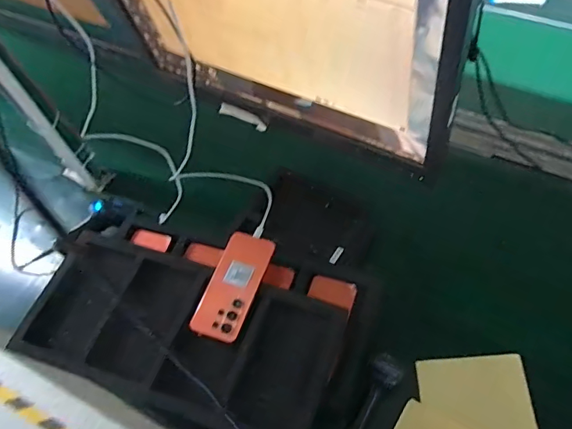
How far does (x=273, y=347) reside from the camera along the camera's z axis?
676 millimetres

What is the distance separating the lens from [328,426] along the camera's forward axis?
654 mm

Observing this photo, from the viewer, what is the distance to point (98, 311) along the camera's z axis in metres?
0.76

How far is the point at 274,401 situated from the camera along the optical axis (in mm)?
644

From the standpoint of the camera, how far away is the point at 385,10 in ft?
1.04

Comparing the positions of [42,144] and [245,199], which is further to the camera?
[42,144]

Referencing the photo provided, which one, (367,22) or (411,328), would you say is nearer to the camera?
(367,22)

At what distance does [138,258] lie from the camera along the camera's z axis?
0.79m

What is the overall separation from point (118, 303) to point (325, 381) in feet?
1.18

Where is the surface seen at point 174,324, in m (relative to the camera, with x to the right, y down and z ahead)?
(-0.168, 0.171, 0.716)

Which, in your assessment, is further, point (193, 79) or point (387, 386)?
point (387, 386)

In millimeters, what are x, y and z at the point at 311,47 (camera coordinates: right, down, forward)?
(24, -144, 396)

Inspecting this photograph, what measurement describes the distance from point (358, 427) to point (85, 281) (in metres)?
0.50

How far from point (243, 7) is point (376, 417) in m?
0.61

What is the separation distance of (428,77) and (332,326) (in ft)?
1.46

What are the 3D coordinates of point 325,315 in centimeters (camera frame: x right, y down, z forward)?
(6.4, 15.7, 68.7)

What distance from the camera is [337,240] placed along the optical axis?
0.81m

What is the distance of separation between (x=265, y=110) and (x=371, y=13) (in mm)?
209

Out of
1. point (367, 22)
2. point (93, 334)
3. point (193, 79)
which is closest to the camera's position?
point (367, 22)

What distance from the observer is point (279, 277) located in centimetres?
76.5

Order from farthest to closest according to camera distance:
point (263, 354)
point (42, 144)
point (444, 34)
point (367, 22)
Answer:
point (42, 144), point (263, 354), point (367, 22), point (444, 34)

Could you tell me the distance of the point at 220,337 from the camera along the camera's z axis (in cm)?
68.6

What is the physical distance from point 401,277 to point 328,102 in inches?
15.32
